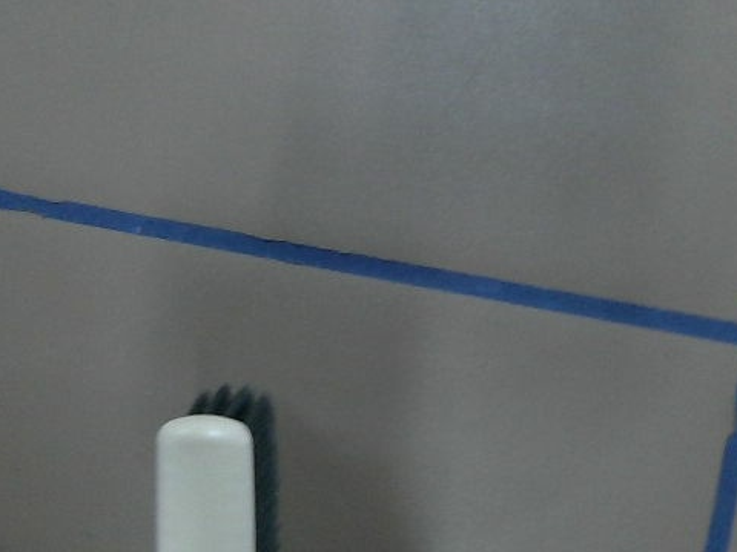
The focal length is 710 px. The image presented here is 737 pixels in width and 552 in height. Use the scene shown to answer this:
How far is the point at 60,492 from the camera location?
0.34m

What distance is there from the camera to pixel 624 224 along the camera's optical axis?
0.32 metres

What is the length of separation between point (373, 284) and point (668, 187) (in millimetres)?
138

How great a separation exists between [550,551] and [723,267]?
0.15m

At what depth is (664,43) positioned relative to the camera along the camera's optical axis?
1.038ft

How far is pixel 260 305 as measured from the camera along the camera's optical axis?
1.095 ft

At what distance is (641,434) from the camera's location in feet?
1.04

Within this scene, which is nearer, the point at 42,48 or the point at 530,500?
the point at 530,500

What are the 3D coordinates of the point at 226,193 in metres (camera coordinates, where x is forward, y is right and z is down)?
(0.335, -0.067, -0.039)

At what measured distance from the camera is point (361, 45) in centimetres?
32.9

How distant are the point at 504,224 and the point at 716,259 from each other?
0.09m

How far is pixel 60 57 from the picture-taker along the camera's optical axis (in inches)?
13.52

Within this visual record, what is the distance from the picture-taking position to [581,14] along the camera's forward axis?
12.60 inches

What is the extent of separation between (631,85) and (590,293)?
94 millimetres

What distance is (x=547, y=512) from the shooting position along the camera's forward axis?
1.053 feet

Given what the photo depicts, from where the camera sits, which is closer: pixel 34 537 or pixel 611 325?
pixel 611 325

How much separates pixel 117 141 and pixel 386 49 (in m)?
0.13

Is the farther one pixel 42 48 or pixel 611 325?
pixel 42 48

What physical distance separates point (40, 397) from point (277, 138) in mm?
171

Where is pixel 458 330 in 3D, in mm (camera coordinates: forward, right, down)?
(325, 41, 25)

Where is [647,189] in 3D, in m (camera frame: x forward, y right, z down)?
(0.317, 0.124, -0.038)
